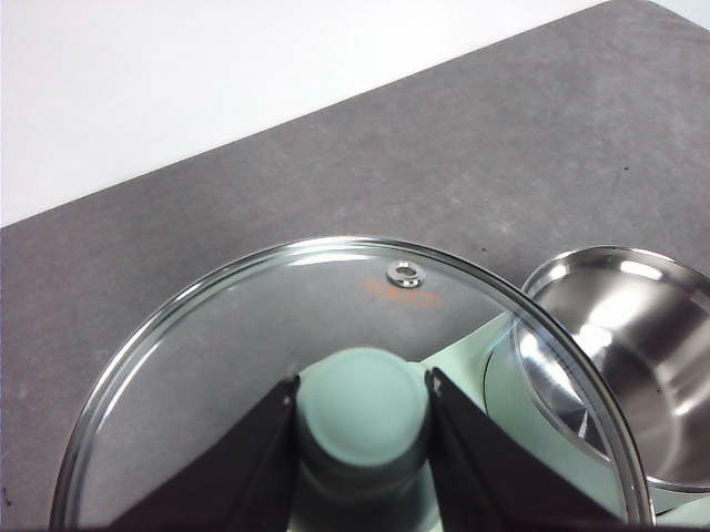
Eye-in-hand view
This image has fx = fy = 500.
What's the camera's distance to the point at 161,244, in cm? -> The depth of the point at 161,244 is 52.0cm.
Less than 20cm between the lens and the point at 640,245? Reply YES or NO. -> NO
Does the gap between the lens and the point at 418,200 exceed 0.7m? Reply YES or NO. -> NO
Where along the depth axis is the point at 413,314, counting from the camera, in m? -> In this image, the depth of the point at 413,314 is roughly 0.170m.
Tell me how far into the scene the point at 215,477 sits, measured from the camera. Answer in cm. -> The camera sees the point at 215,477 at a depth of 7.8cm.
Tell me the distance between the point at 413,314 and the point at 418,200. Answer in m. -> The distance from the point at 413,314 to the point at 418,200 is 0.405m.
